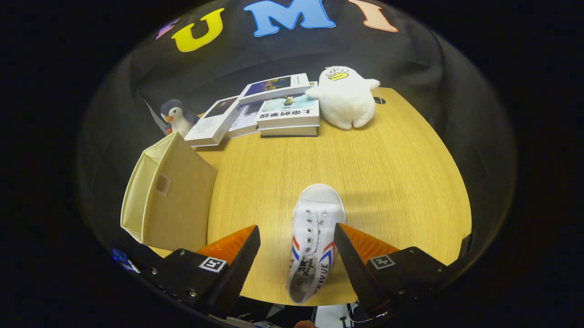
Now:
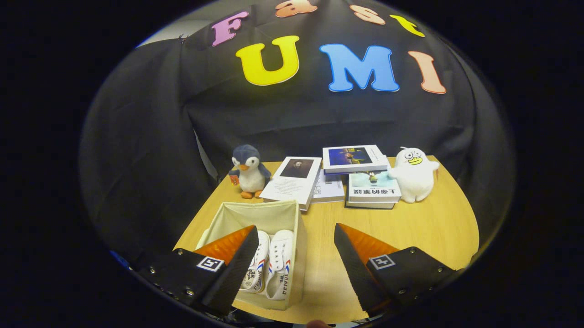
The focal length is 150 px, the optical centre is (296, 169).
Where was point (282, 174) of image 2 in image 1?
[206, 116]
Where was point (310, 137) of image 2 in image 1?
[243, 81]
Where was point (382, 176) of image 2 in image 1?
[301, 98]
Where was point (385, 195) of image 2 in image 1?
[296, 116]
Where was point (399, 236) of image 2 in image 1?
[322, 168]
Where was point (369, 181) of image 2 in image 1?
[283, 104]
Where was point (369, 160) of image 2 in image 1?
[288, 85]
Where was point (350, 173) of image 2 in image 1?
[265, 100]
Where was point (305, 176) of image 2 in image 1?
[223, 112]
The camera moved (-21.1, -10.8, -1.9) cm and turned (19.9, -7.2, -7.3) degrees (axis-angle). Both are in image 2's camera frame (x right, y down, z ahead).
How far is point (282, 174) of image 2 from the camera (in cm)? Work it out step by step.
In image 1: (206, 116)
Lens distortion: too large to triangulate
Estimated depth ≈ 58.9 cm
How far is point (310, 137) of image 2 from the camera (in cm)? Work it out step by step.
In image 1: (243, 81)
Lens distortion: too large to triangulate
Estimated depth ≈ 80.7 cm
